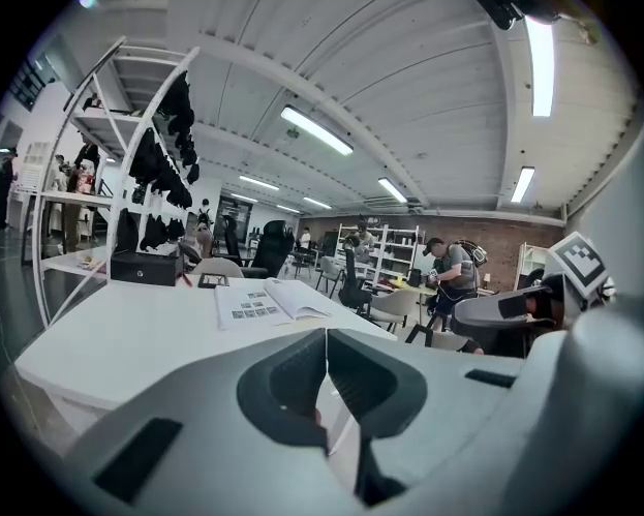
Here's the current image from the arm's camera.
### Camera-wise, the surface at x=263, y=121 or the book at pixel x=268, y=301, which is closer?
The book at pixel x=268, y=301

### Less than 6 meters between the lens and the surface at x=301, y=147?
Yes

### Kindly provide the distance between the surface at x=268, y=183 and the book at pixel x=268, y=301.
Roughly 4.6 meters

